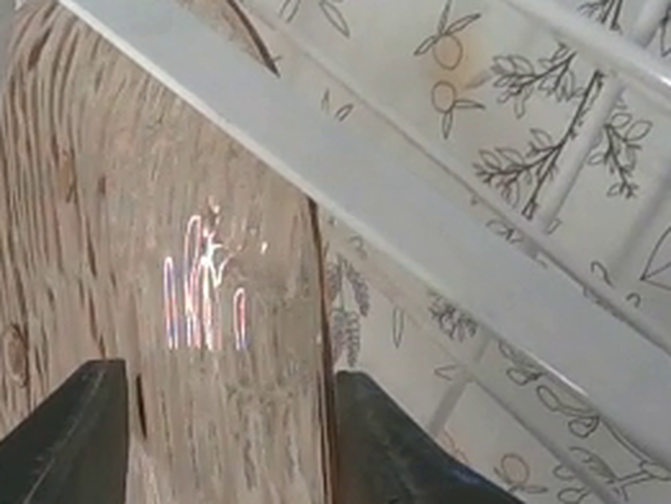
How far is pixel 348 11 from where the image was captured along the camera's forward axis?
21.3 cm

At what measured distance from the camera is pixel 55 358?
19.3cm

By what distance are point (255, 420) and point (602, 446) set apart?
75 mm

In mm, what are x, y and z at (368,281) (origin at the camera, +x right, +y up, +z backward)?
(7, -7, -233)

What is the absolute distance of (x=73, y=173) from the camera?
184mm

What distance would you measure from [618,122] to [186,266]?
3.05 inches

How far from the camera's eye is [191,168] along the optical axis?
0.543 ft

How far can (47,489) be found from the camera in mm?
93

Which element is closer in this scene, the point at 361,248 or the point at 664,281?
the point at 664,281

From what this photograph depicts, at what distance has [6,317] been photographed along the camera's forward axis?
20.1cm

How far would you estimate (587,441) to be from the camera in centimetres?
20.2

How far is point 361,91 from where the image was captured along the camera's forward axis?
215 mm

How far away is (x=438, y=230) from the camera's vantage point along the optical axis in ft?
0.353

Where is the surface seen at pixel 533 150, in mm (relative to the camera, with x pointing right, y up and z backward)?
(36, 19, -191)

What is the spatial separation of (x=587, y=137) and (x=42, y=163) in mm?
100

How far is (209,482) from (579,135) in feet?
0.289

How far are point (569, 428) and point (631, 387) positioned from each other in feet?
0.358

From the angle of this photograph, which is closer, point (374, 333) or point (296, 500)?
point (296, 500)

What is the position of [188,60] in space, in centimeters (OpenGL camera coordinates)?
(-1.7, 2.2, -11.5)

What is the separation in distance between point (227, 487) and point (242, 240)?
0.043m
